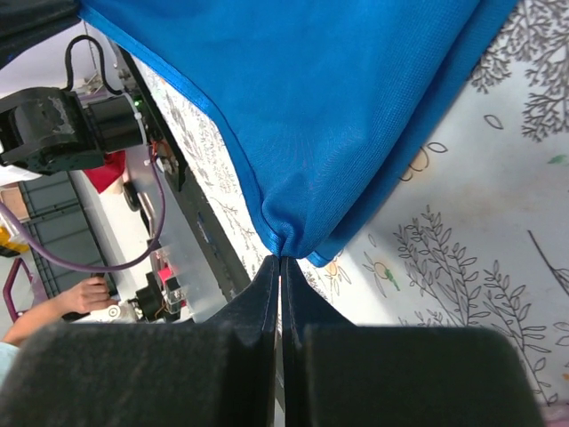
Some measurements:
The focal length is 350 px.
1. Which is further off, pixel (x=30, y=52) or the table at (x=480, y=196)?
Pixel (x=30, y=52).
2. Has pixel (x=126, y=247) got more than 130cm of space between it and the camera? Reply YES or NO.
YES.
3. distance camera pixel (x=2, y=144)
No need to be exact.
Approximately 34cm.
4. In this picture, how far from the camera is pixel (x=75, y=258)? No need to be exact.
Approximately 212cm.
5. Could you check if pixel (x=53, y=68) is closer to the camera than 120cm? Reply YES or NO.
YES.
